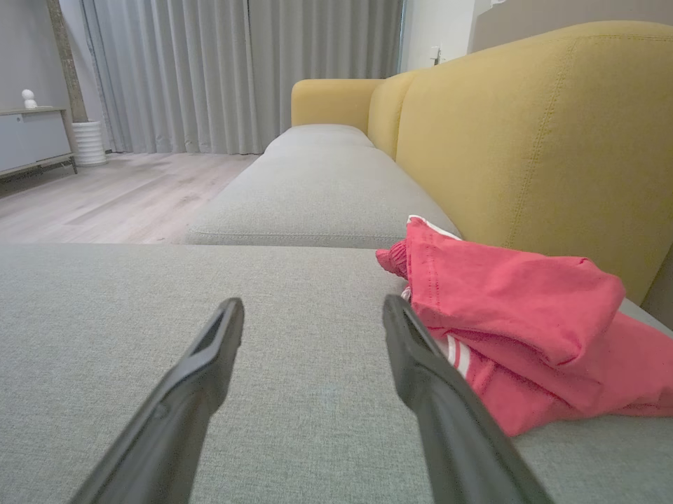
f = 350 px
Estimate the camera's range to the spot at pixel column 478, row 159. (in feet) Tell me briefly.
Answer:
Around 2.3 feet.
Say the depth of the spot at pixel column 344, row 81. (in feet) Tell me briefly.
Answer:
Its depth is about 9.0 feet.
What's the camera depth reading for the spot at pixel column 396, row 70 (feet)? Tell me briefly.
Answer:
I'd estimate 11.3 feet.
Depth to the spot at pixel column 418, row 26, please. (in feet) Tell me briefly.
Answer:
It's 8.7 feet away.
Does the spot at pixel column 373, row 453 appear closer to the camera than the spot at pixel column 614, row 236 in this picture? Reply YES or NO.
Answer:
YES.
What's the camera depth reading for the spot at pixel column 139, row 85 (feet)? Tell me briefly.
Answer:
11.2 feet, roughly.
